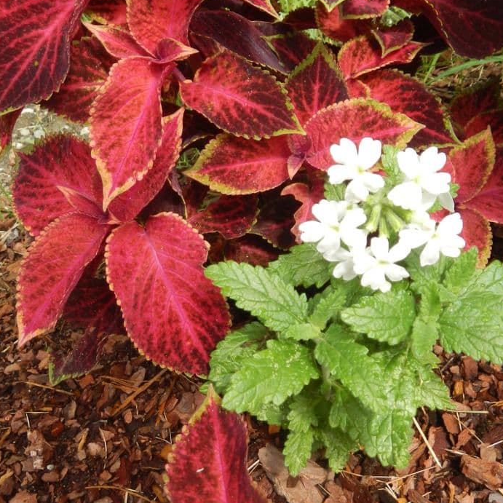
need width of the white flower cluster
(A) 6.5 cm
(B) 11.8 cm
A
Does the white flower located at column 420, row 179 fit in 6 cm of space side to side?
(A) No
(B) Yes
B
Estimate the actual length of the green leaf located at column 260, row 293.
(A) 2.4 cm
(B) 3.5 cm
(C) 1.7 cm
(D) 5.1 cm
D
